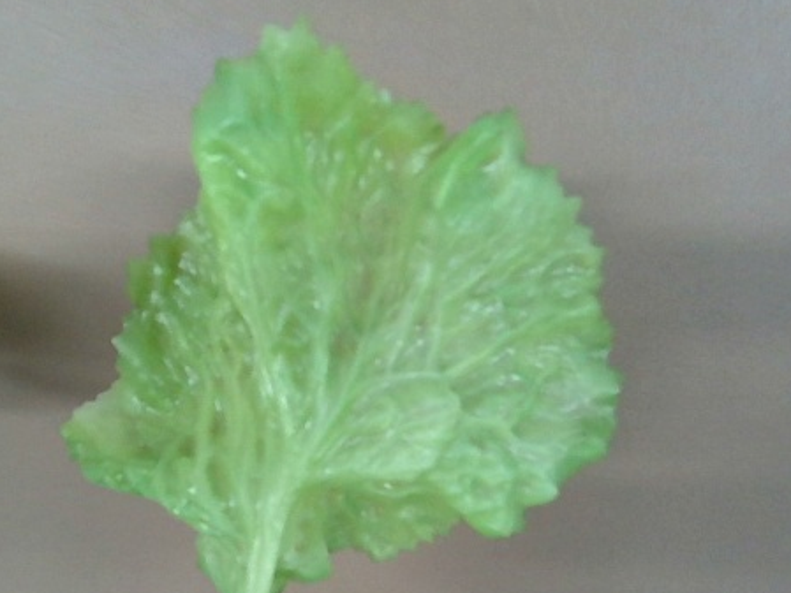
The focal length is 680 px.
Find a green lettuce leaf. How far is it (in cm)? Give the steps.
Location: (363, 342)
Opposite edges: (144, 495), (524, 160)
Size in pixels = √((524 − 144)² + (495 − 160)²) = 507 px
Actual size ≈ 10.7 cm
Distance from the camera = focal length × actual size ÷ size in pixels = 680 × 10.7 ÷ 507 = 14.4 cm
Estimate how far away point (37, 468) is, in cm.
27.7
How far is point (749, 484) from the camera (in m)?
0.237
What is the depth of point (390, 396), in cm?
14.1
